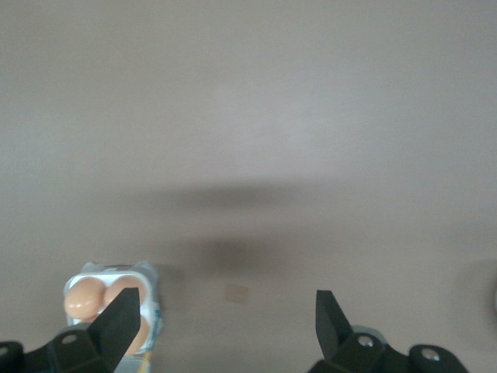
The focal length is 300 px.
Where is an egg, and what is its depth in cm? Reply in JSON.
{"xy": [83, 301], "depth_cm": 31.8}
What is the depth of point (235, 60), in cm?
34.9
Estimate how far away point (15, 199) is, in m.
0.37
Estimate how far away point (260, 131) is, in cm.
35.5
